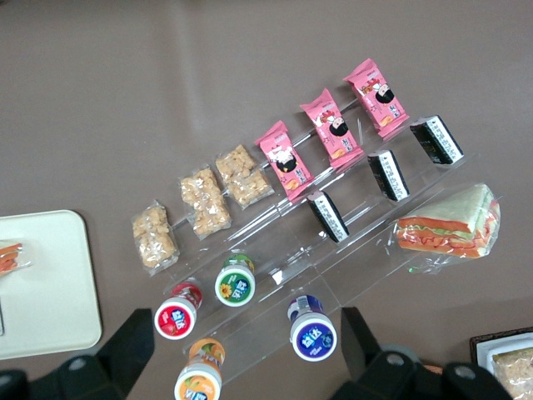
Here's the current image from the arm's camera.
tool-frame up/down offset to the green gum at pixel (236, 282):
down: 9.5 cm
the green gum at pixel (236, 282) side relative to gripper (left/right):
left
